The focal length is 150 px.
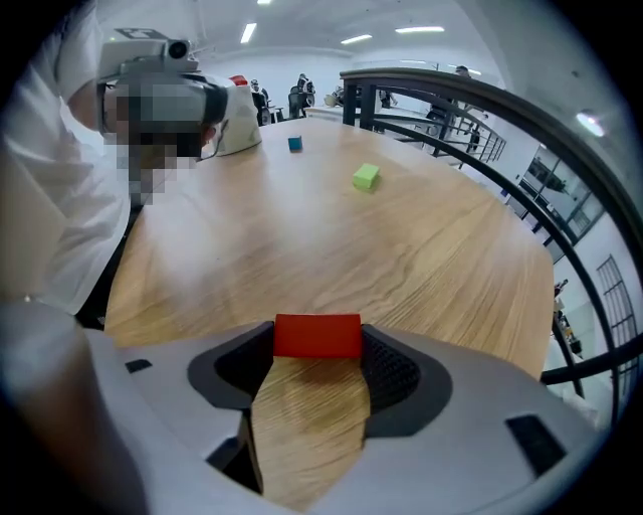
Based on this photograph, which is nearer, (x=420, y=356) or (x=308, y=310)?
(x=420, y=356)

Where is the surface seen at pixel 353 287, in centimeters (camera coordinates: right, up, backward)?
(3.1, -3.2, -13.2)

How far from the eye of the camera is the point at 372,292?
0.421ft

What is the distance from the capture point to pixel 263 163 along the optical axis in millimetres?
310

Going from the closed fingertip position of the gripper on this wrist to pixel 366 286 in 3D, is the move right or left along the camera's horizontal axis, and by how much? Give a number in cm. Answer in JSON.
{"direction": "right", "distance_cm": 5.0}

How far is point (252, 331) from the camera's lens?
0.08 m

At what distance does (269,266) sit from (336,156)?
11.65 inches

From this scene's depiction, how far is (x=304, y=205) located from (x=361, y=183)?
0.10 meters

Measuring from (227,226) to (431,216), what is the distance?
0.28 metres

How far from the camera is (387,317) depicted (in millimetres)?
114

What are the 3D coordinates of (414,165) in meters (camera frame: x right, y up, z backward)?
(0.220, 0.198, -0.286)

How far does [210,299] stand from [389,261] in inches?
7.23

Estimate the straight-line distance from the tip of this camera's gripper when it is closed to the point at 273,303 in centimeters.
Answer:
3.8

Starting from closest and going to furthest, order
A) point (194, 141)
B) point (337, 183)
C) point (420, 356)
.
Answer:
point (420, 356) < point (194, 141) < point (337, 183)

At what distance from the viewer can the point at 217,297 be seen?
129 mm

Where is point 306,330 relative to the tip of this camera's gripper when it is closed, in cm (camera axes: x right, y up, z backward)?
(-0.1, 0.1, 1.3)

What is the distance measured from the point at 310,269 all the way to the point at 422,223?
15.7 cm

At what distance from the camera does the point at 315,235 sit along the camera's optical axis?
0.17 metres

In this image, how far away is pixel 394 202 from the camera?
7.96 inches

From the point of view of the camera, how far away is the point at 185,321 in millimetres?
113

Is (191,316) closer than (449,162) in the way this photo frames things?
Yes

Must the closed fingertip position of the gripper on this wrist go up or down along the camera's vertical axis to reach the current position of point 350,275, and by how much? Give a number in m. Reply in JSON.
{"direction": "up", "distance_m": 0.031}

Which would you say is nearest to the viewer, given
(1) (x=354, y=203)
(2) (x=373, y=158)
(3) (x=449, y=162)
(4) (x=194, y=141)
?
(4) (x=194, y=141)

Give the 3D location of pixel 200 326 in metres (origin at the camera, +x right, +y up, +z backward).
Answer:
(-0.110, -0.069, -0.111)

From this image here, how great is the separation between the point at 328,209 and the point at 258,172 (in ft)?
0.64

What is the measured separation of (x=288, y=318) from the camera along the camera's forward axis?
3.79 inches
